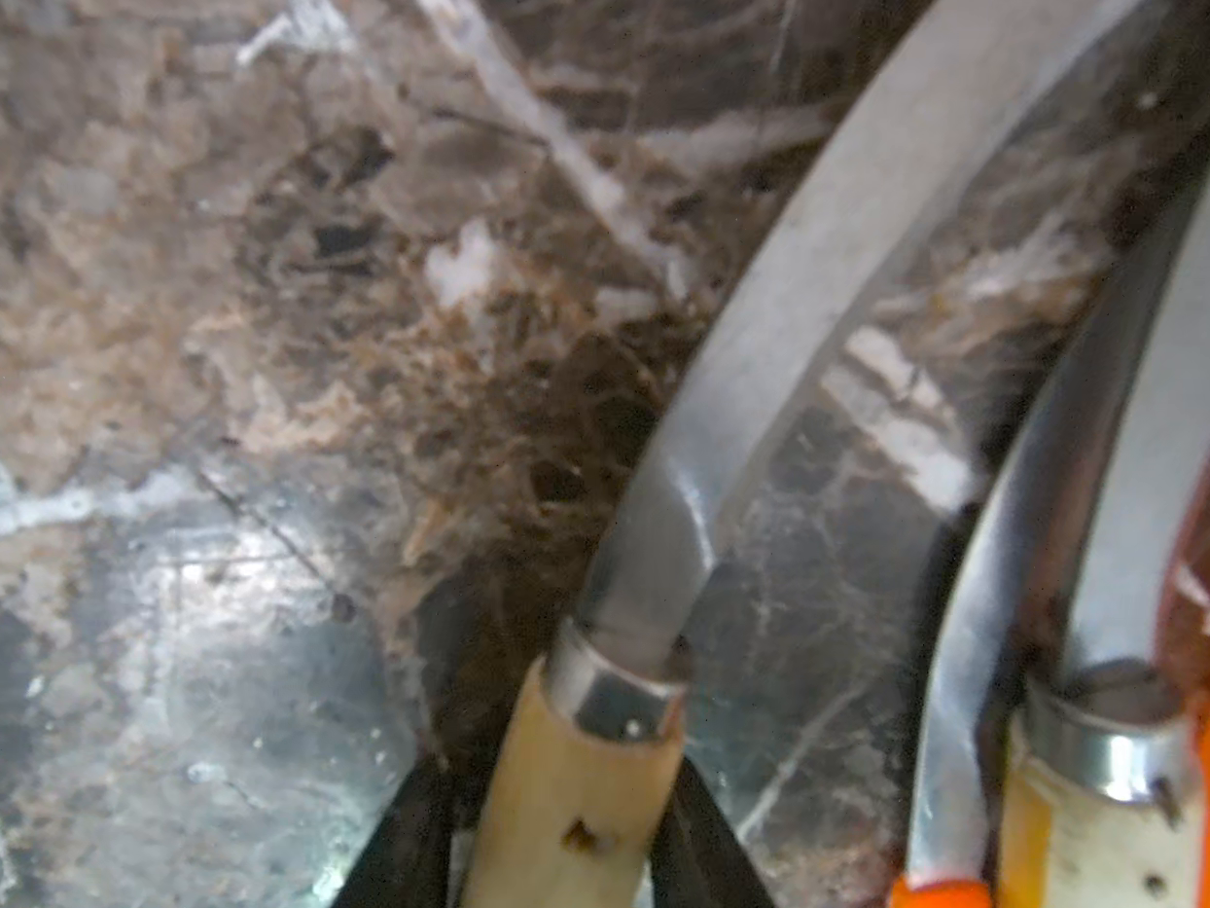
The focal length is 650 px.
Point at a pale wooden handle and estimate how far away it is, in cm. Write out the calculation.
Position in the image: (582, 791)
Edges: (478, 830), (639, 882)
Span in pixels = sqrt((639 - 478)^2 + (882 - 830)^2) = 169 px
True span: about 2.0 cm
Distance = focal length * true span / span in pixels = 650 * 2.0 / 169 = 7.7 cm
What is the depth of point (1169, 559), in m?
0.079
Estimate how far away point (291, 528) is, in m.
0.081
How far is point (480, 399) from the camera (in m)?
0.077
